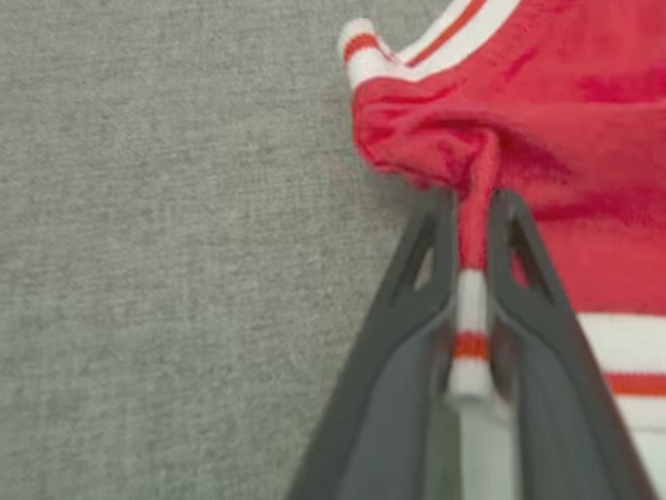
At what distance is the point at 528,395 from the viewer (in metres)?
0.070

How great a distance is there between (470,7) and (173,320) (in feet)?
0.310

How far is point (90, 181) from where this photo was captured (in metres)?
0.132

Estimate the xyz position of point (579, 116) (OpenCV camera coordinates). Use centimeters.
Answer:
(4.5, -2.4, 10.9)

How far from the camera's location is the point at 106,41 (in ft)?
0.499

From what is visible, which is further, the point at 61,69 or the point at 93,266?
the point at 61,69

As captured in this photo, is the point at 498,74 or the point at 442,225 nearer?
the point at 442,225

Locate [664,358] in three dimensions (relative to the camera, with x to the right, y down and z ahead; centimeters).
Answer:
(5.5, 1.9, 10.1)

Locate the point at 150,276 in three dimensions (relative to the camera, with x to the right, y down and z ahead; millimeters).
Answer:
(-32, 4, 121)

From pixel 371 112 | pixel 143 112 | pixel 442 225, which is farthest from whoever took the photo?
pixel 143 112

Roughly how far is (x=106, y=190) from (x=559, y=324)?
0.302ft

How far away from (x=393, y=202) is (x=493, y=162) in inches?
0.89

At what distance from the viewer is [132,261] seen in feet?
0.403

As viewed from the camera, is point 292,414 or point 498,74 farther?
point 498,74

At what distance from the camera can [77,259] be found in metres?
0.124

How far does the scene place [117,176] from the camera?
0.433ft

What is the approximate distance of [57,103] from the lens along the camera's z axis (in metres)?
0.143

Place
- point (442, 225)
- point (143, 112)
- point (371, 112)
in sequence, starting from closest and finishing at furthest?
point (442, 225), point (371, 112), point (143, 112)

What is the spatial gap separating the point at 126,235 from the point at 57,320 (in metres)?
0.018

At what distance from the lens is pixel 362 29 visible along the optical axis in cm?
13.6

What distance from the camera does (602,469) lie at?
0.199 ft

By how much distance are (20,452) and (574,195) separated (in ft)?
0.327
